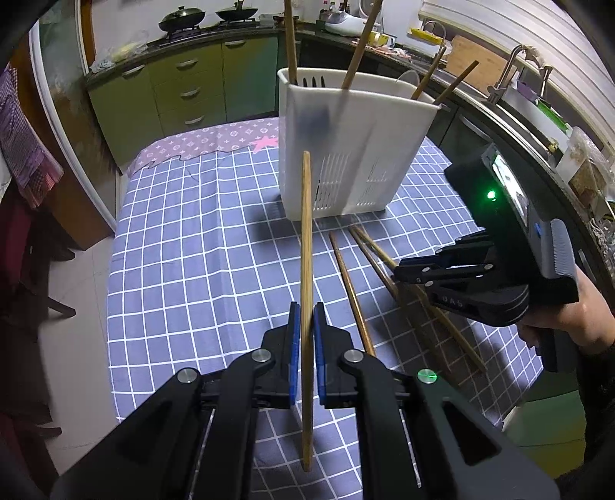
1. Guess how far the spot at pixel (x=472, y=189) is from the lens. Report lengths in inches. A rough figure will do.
4 inches.
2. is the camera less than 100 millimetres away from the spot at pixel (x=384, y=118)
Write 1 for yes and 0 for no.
0
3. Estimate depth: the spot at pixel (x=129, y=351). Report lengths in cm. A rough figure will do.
17 centimetres.
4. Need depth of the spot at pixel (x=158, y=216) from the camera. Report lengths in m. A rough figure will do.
0.26 metres.
